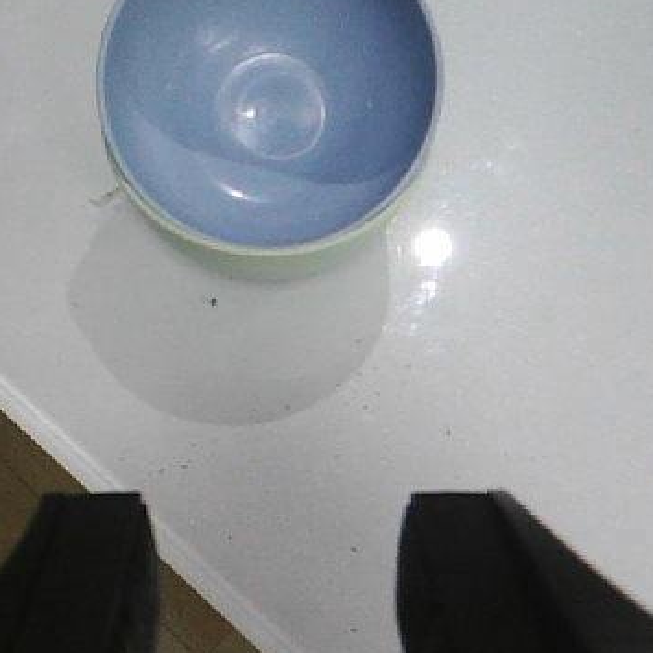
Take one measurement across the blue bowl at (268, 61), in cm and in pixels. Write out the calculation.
Real size ~ 13.1 cm
Edges: (98, 82), (438, 82)
Apparent size = 438 - 98 = 340 px
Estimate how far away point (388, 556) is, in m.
0.342
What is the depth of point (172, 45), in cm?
38.1
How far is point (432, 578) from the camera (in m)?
0.095
